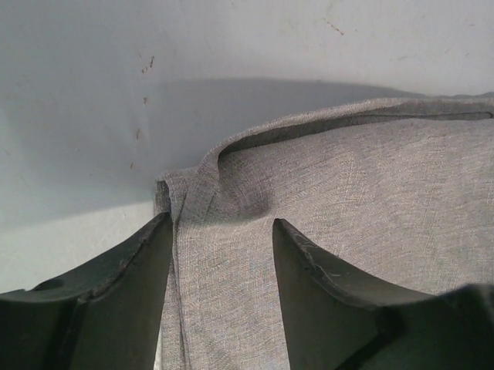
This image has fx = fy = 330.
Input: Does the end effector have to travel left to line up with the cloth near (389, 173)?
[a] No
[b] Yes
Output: a
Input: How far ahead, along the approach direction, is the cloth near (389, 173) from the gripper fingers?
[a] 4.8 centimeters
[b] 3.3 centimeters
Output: a
